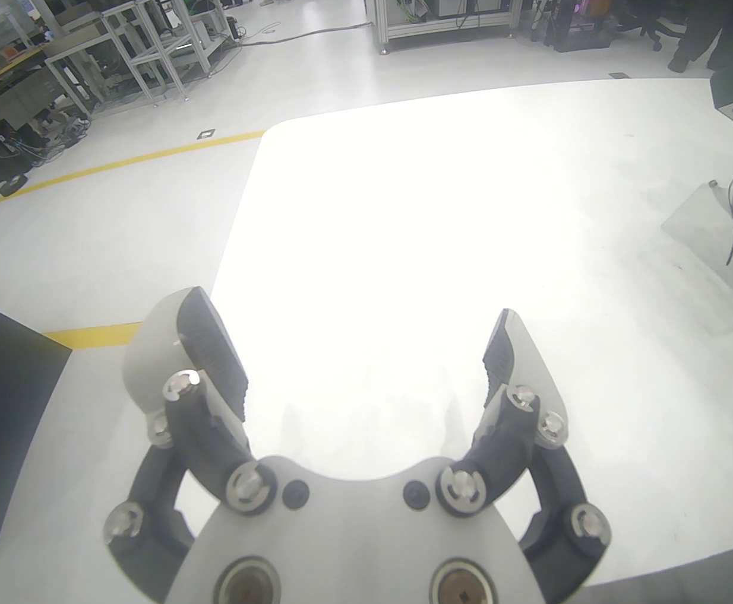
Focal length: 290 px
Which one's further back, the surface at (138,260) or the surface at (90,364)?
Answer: surface at (138,260)
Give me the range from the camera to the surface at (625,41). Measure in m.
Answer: 2.20
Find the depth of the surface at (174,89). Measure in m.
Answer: 2.75
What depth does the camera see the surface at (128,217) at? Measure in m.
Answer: 1.64
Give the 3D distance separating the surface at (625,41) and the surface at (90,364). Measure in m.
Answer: 4.44
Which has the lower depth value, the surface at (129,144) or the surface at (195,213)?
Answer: surface at (195,213)
